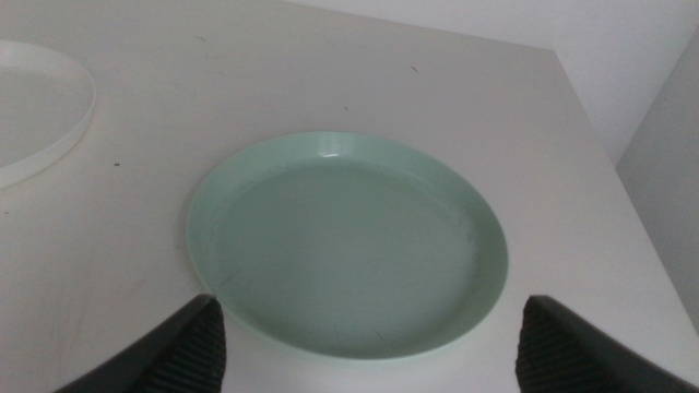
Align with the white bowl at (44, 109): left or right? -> Left
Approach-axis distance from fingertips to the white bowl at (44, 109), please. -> 10.4 inches
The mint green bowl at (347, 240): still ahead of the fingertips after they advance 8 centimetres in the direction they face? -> Yes
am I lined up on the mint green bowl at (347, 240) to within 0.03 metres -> No
